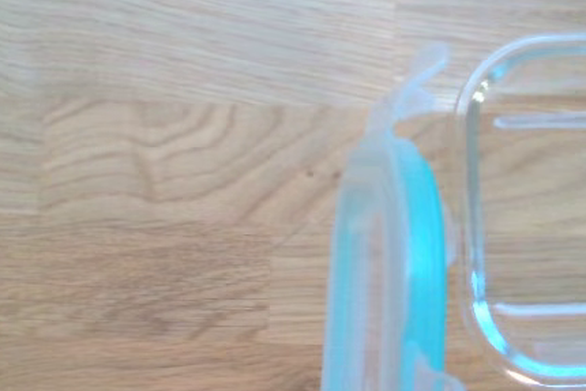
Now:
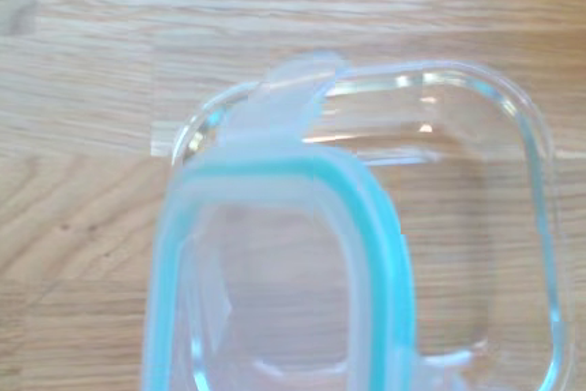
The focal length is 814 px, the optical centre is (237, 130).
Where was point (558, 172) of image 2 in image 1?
out of view
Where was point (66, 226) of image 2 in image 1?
[310, 173]
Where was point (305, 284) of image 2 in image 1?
[538, 233]
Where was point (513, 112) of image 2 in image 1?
out of view
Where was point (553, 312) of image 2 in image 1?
out of view
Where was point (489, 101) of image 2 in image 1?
out of view
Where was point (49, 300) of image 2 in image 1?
[295, 242]
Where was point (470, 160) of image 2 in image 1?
out of view
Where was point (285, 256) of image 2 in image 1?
[518, 207]
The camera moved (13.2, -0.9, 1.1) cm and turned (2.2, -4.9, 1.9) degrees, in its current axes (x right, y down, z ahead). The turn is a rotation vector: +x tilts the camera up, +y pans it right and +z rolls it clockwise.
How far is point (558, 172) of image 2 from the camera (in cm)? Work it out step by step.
Same point in image 1: out of view, so can't triangulate
Depth by eye ≈ 32.2 cm
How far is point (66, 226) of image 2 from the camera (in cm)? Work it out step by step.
Same point in image 1: (310, 173)
Lens distortion: small
With the camera's turn undone = (310, 173) rotated by (-2.2, 4.9, -1.9) degrees = (383, 201)
Parallax in x = 383 − 66 = 317 px
Pixels from centre = 383 − 237 = 146 px
Depth = (focal length × move right − pixels from centre × move ahead) ÷ parallax = (814 × 13.2 − 146 × 1.1) ÷ 317 = (10744.8 − 160.6) ÷ 317 = 10584.2 ÷ 317 = 33.4 cm
